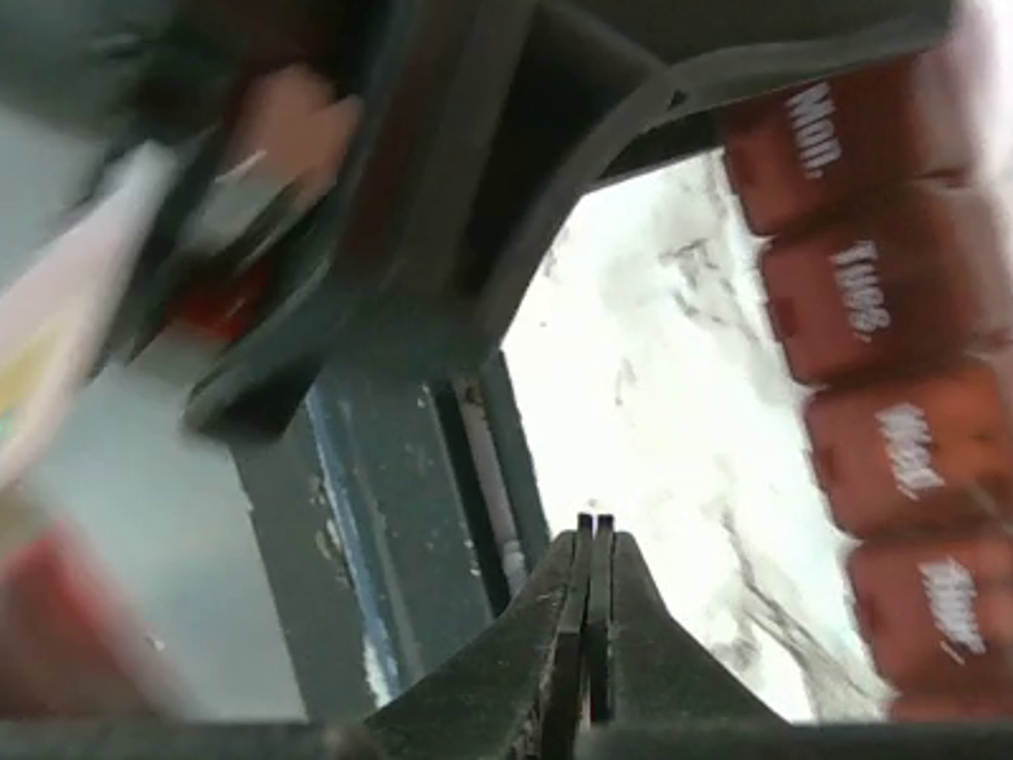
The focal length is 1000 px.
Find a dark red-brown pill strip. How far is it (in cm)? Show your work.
Position in the image: (953, 444)
Edges: (918, 378), (955, 523)
Apparent size = sqrt((955 - 918)^2 + (523 - 378)^2) = 150 px
True size ≈ 2.5 cm
Depth = focal length * true size / apparent size = 1000 * 2.5 / 150 = 16.7 cm
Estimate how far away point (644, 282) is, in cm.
23.3
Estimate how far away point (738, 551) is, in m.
0.230
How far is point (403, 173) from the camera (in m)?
0.080
